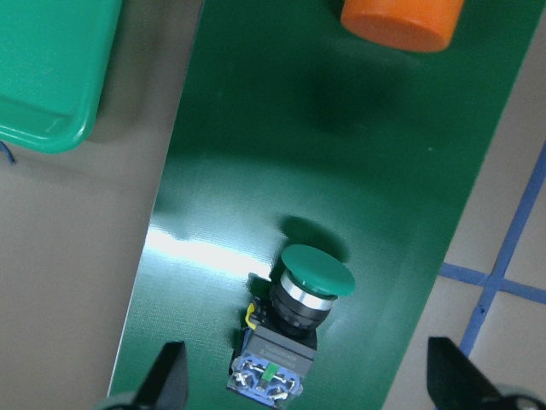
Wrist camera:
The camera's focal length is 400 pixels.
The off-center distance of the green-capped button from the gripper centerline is 0.8 cm to the right.
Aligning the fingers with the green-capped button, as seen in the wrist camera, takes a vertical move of 2.4 cm up.
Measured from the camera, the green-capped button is 18.3 cm away.
